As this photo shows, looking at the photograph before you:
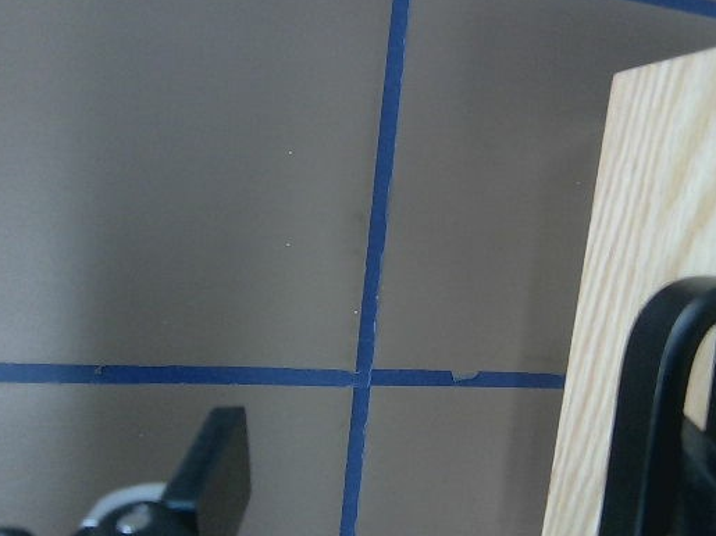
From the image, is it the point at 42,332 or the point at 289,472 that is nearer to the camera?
the point at 42,332

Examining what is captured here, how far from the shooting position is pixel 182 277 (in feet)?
1.123

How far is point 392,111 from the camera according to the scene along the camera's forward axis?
35.1cm

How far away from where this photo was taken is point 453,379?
0.380 metres

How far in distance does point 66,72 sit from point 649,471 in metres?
0.306

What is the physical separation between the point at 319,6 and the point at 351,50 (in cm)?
2.7

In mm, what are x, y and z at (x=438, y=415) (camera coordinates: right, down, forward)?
(48, 87, 382)

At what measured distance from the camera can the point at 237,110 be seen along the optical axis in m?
0.335

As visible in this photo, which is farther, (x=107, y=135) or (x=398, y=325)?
(x=398, y=325)

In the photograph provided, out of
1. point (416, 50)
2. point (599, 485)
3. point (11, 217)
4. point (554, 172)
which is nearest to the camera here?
point (599, 485)

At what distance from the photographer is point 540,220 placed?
37.6 centimetres

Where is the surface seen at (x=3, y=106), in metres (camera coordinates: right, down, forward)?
(-0.166, -0.076, 0.315)

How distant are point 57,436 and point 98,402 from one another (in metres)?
0.026

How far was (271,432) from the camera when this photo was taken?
0.364m

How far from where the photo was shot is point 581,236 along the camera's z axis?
383 mm

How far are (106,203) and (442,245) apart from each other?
6.99 inches

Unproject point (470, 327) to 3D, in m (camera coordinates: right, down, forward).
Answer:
(0.066, 0.035, 0.378)

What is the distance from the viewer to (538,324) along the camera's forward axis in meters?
0.386

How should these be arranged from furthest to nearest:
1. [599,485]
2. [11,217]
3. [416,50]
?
[416,50], [11,217], [599,485]

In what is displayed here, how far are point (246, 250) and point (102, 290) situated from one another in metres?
0.074

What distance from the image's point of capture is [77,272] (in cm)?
33.2

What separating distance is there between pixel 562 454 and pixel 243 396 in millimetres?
173

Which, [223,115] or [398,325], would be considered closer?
[223,115]
